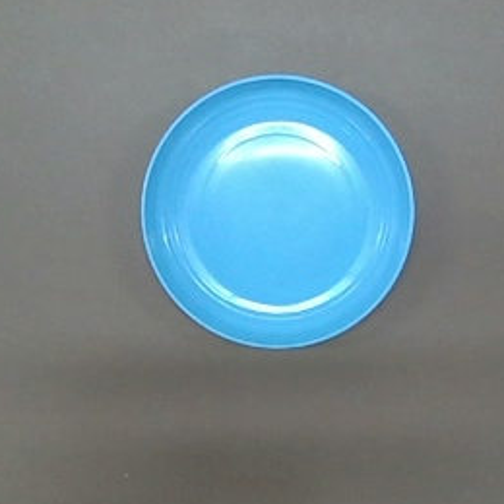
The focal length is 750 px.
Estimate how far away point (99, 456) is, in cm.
59.2
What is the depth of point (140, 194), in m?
0.567
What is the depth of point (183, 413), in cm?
58.8
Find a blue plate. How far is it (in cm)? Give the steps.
Position in the image: (278, 212)
Edges: (140, 213), (415, 213)
Apparent size = 415 - 140 = 275 px
Actual size ≈ 19.9 cm
Distance = focal length · actual size / apparent size = 750 · 19.9 / 275 = 54.3 cm
